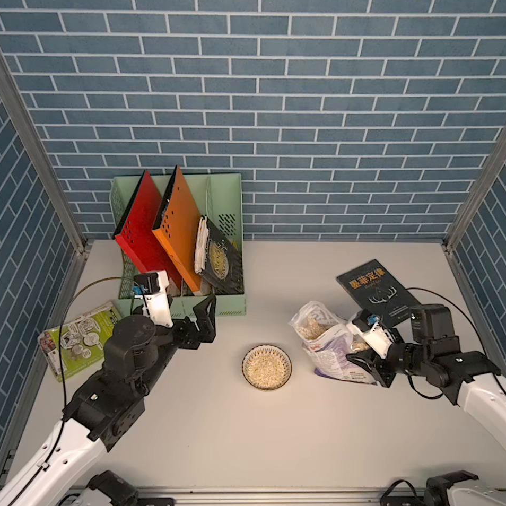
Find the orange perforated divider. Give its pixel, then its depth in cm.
(179, 211), 90.2 cm
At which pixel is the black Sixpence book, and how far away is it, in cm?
(224, 271), 101.3 cm
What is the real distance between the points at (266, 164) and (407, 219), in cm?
49.1
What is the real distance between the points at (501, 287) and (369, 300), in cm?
34.3
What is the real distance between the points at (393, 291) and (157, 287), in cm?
73.0
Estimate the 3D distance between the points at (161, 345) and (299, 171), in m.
0.664
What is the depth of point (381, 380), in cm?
73.2
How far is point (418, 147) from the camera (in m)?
1.018
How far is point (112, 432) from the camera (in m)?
0.514
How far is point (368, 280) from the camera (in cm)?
112.4
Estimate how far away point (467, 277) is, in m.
1.209
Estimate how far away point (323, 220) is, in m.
1.209
